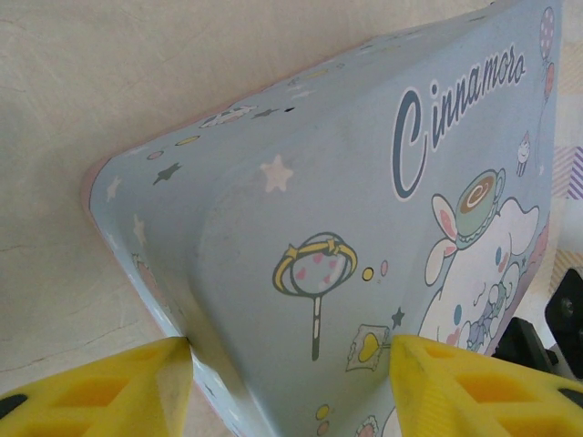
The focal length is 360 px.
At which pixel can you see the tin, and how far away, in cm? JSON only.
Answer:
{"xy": [364, 228], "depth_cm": 7.8}

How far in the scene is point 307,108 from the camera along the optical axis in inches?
3.14

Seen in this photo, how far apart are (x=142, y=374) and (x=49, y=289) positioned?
0.175ft

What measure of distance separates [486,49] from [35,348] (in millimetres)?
158

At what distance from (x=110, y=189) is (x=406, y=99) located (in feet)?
0.241

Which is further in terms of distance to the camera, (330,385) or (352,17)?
(352,17)

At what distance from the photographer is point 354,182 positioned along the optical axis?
0.074 meters

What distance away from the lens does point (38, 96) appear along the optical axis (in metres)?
0.094

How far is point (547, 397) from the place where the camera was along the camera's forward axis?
0.060 metres

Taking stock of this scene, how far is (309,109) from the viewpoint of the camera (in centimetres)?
7.8

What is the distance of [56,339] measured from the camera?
0.346 feet

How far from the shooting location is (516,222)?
14.1 centimetres

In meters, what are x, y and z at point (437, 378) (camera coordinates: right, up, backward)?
(0.029, -0.030, -0.067)

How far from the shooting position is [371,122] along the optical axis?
0.076 metres

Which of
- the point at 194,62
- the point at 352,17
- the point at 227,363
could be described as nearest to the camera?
the point at 227,363

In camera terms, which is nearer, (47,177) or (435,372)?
(435,372)

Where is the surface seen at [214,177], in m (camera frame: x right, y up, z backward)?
(-0.012, 0.007, -0.061)
